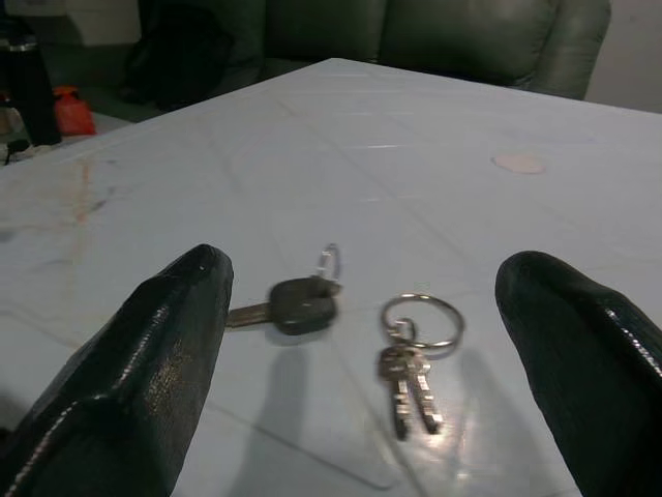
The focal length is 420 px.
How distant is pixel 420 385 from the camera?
0.577ft

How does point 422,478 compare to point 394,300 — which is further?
point 394,300

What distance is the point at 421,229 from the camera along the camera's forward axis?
291 millimetres

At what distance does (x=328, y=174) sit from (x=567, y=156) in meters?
0.270

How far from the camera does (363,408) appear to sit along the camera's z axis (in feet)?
0.544

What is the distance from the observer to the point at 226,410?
0.531ft

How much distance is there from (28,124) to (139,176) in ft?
3.013

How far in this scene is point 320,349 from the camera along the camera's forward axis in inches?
7.52

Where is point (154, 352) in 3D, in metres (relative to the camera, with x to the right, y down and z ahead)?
(-0.026, 0.016, 0.062)

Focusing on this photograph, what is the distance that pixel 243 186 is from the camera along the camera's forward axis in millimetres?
329

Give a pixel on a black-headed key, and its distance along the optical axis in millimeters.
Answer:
(295,301), 199 millimeters

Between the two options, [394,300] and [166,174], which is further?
[166,174]

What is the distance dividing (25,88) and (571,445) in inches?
48.42

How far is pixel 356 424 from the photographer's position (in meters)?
0.160

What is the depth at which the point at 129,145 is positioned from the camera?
1.264 ft

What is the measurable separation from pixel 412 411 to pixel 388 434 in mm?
15

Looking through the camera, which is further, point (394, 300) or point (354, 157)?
point (354, 157)

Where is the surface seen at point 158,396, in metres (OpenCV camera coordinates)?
(-0.025, 0.023, 0.062)
